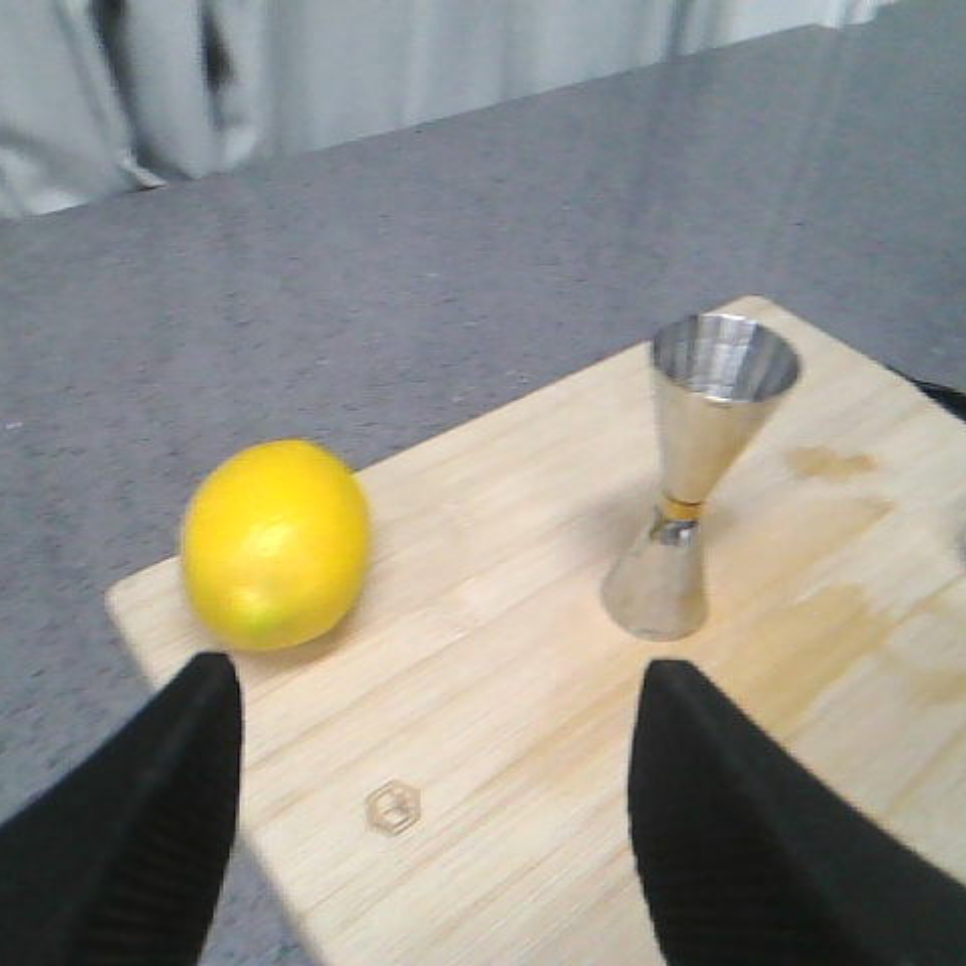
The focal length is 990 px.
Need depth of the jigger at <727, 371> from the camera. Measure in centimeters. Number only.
32.4
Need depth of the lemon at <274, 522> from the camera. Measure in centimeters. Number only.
32.2
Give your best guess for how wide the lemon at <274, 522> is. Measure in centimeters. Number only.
6.3
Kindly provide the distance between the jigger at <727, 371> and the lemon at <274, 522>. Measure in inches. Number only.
6.1
